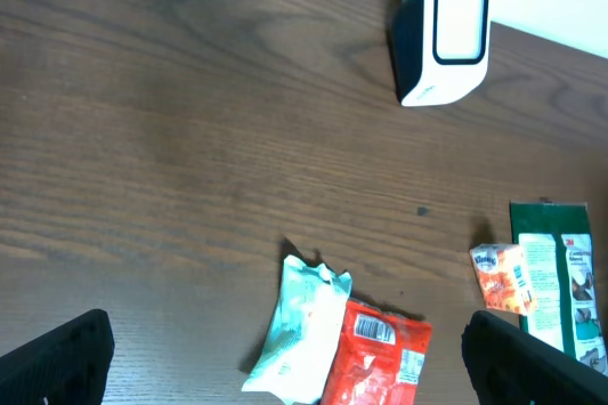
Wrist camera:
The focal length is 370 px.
Please tell me how far I should go up or down in the tool frame to center on the red snack bag at x=384, y=338. A rough figure will do.

About 21 cm down.

Is the gripper more to the left than the red snack bag at x=384, y=338 is? Yes or no?

yes

What's the approach-axis offset to the red snack bag at x=384, y=338 from the fingertips? A rough figure will do.

Looks like 20 cm.

